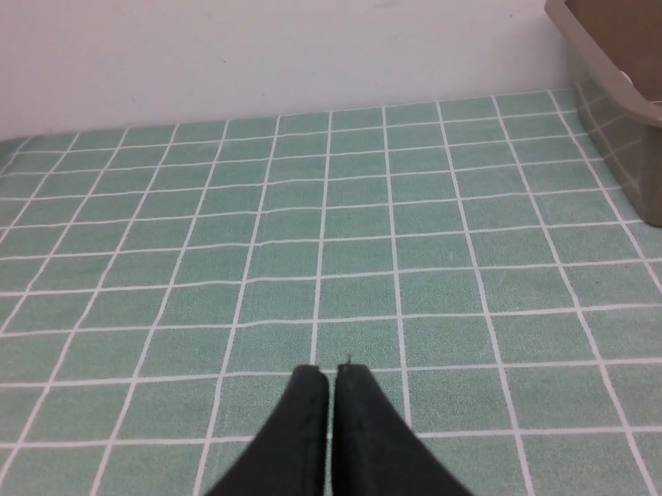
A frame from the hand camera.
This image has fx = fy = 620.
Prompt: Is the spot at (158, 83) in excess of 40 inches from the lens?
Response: No.

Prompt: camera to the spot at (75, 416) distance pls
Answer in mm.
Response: 312 millimeters.

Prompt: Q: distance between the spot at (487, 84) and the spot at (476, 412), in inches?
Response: 13.5 inches.

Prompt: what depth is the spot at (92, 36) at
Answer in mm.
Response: 525 millimeters.

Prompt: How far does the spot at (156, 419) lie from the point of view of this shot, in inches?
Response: 12.0 inches.

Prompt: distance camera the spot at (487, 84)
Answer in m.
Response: 0.547 meters.

